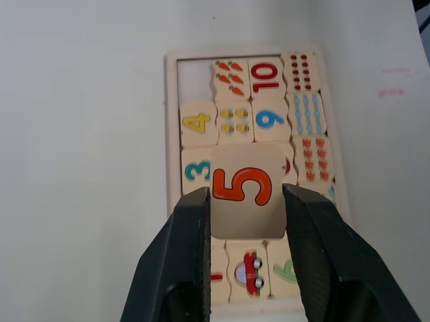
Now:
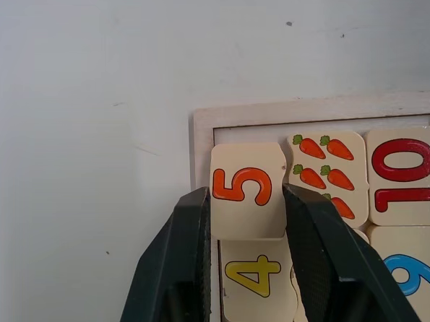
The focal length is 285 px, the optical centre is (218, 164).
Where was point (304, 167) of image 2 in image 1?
[221, 75]
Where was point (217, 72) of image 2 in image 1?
[179, 35]
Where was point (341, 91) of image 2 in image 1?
[237, 45]
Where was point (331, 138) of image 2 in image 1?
[233, 62]
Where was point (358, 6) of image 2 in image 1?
[244, 11]
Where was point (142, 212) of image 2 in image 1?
[137, 100]
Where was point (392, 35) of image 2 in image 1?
[259, 23]
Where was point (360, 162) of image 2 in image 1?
[246, 72]
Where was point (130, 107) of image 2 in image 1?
[132, 49]
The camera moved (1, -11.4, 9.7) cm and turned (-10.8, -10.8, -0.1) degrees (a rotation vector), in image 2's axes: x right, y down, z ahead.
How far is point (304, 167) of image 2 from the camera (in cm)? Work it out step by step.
In image 1: (221, 75)
Lens distortion: small
Corrected for the turn = (221, 75) rotated by (10.8, 10.8, 0.1) degrees = (278, 9)
Shift in y = 9 - 167 = -158 px
Pixels from centre = 9 - 164 = -155 px
Depth = (focal length · move down - pixels from centre · move ahead) / shift = (285 · (-11.4) - (-155) · 9.7) / (-158) = (-3249 - (-1503.5)) / (-158) = -1745.5 / (-158) = 11.0 cm
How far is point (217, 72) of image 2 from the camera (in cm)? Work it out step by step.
In image 1: (179, 35)
Lens distortion: small
Corrected for the turn = (179, 35) rotated by (10.8, 10.8, 0.1) degrees = (232, -35)
Shift in y = -35 - 72 = -107 px
Pixels from centre = -35 - 164 = -199 px
Depth = (focal length · move down - pixels from centre · move ahead) / shift = (285 · (-11.4) - (-199) · 9.7) / (-107) = (-3249 - (-1930.3)) / (-107) = -1318.7 / (-107) = 12.3 cm
